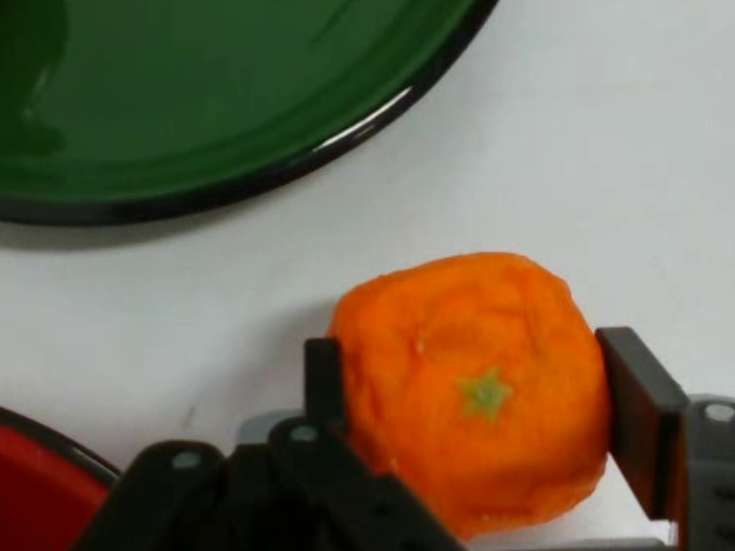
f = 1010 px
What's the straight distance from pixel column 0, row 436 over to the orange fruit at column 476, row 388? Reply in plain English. roughly 9.2 centimeters
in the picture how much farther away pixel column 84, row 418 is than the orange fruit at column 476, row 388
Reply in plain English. 5.8 centimeters behind.
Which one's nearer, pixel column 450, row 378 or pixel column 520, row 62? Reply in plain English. Pixel column 450, row 378.
